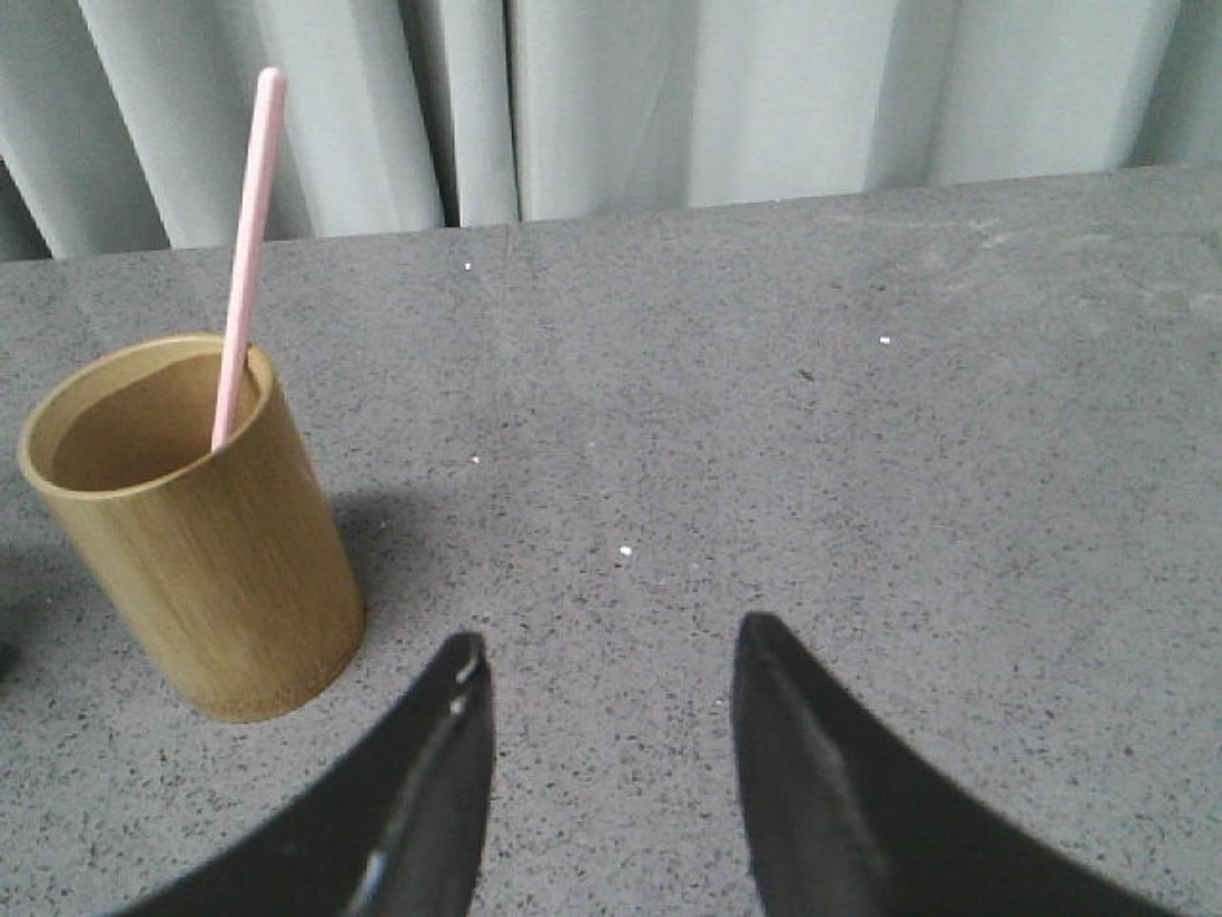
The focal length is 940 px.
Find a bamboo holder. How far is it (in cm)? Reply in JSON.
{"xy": [214, 549], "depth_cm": 30.2}
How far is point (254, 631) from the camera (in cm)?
33.1
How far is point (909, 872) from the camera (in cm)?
6.3
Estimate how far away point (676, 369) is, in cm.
51.4
